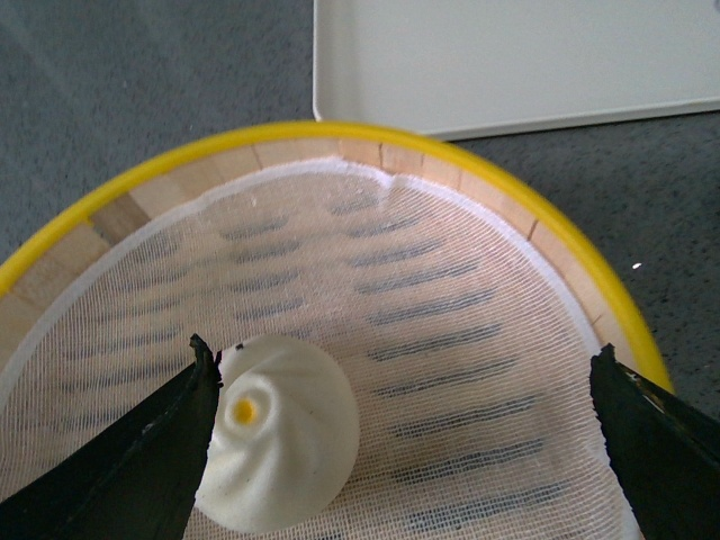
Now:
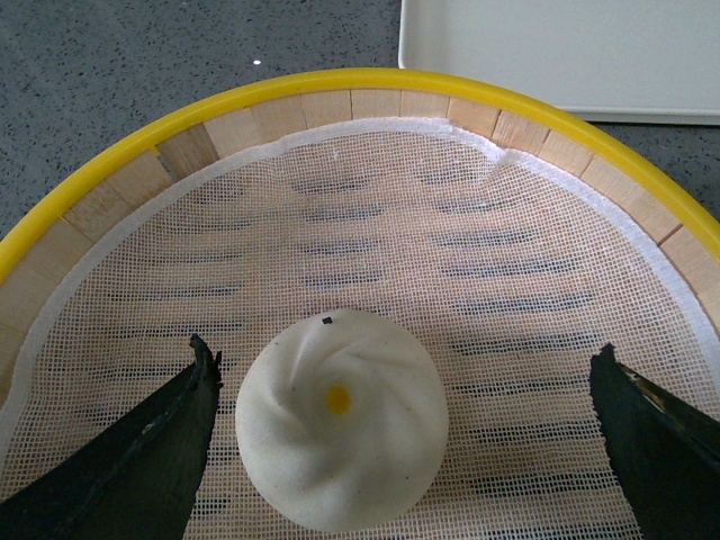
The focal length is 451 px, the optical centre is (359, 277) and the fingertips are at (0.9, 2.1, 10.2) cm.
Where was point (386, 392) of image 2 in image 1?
[287, 400]
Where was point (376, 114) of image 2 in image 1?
[281, 161]
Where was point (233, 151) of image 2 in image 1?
[161, 212]
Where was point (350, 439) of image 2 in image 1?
[258, 445]
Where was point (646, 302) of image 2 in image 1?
[529, 290]
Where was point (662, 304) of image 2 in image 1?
[540, 290]
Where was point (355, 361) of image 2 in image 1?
[259, 377]
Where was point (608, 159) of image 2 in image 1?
[472, 172]
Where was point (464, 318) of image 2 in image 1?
[377, 329]
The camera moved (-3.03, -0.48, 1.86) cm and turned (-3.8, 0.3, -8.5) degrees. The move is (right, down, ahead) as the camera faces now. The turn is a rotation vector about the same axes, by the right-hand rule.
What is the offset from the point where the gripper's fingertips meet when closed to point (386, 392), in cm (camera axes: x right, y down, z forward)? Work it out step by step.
In image 1: (287, 400)
Lens distortion: small
Corrected for the turn = (287, 400) rotated by (3.8, -0.3, 8.5) degrees = (271, 357)
Parallax in x = 271 - 386 = -115 px
Pixels from centre = 271 - 359 = -88 px
Depth = (focal length * move right - pixels from centre * move ahead) / parallax = (451 * (-3.03) - (-88) * 1.86) / (-115) = (-1366.53 - (-163.68)) / (-115) = -1202.85 / (-115) = 10.5 cm
Right of the camera = (x - centre x) * depth / focal length = (386 - 359) * 10.5 / 451 = 0.6 cm
Down from the camera = (y - centre y) * depth / focal length = (392 - 277) * 10.5 / 451 = 2.7 cm
Offset = (right, down, depth) - fingertips = (0.6, 2.7, 10.5) - (0.9, 2.1, 10.2) = (-0.3, 0.6, 0.3) cm
Would closing now pinch that exact spot? yes
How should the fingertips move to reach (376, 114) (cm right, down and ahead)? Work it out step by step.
In image 1: (281, 161)
Lens distortion: small
Corrected for the turn = (281, 161) rotated by (3.8, -0.3, 8.5) degrees = (298, 118)
Parallax in x = 298 - 376 = -78 px
Pixels from centre = 298 - 359 = -61 px
Depth = (focal length * move right - pixels from centre * move ahead) / parallax = (451 * (-3.03) - (-61) * 1.86) / (-78) = (-1366.53 - (-113.46)) / (-78) = -1253.07 / (-78) = 16.1 cm
Right of the camera = (x - centre x) * depth / focal length = (376 - 359) * 16.1 / 451 = 0.6 cm
Down from the camera = (y - centre y) * depth / focal length = (114 - 277) * 16.1 / 451 = -5.8 cm
Offset = (right, down, depth) - fingertips = (0.6, -5.8, 16.1) - (0.9, 2.1, 10.2) = (-0.3, -7.9, 5.9) cm
Would closing now pinch that exact spot? no
